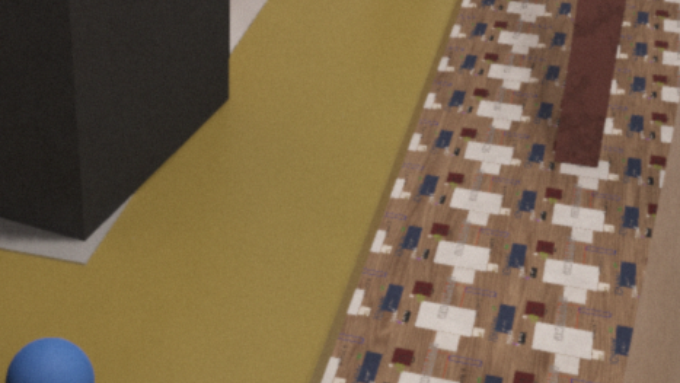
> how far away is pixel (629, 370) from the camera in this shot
About 1.5 metres.
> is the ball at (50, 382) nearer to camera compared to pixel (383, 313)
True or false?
True.
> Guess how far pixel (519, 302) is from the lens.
About 2.3 metres.
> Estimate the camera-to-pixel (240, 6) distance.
About 1.0 metres.
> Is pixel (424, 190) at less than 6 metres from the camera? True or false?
True.
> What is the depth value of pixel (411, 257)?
About 2.4 metres.
